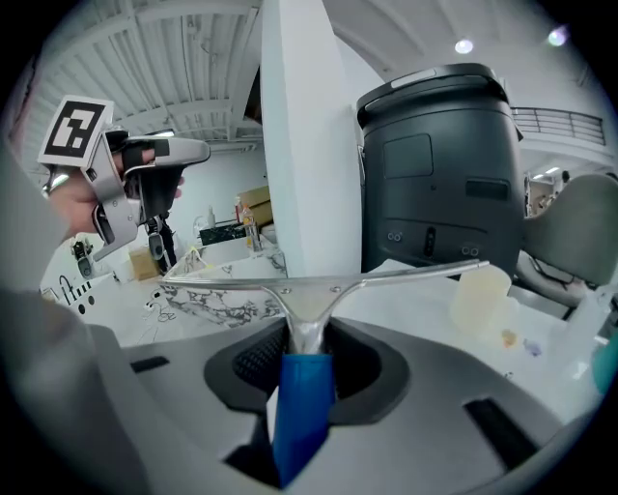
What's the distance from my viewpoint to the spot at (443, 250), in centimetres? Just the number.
31.5
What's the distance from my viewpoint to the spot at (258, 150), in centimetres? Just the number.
323.6
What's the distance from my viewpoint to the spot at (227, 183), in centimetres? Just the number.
302.8
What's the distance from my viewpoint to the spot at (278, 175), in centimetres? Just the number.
40.7
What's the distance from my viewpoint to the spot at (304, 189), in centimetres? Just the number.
34.9
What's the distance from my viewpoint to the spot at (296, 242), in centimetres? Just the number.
40.5
